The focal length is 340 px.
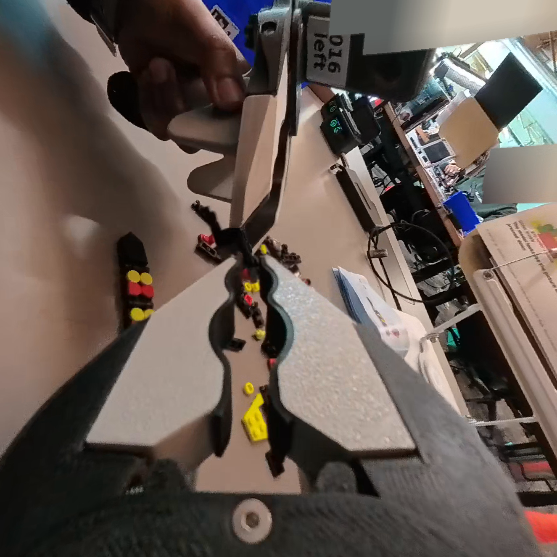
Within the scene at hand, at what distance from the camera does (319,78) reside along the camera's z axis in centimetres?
24.8

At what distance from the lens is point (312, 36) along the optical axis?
22.9cm

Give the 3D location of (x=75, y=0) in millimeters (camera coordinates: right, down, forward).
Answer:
(-137, -185, 221)

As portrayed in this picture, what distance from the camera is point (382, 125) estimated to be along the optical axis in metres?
2.37

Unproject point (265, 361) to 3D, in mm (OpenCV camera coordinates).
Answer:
(-11, 66, 267)

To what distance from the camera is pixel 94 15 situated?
0.22 metres

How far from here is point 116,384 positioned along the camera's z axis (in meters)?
0.07

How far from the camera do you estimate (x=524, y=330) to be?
42.9 cm

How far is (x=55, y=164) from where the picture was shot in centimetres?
19.7

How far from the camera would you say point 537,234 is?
1.485ft

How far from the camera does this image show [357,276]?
1.648 feet

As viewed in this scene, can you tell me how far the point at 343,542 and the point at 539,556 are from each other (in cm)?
3.0

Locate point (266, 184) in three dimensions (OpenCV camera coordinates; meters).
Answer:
(-0.006, -0.044, 0.161)

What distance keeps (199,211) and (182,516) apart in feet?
0.84

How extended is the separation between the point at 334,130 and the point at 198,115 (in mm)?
591
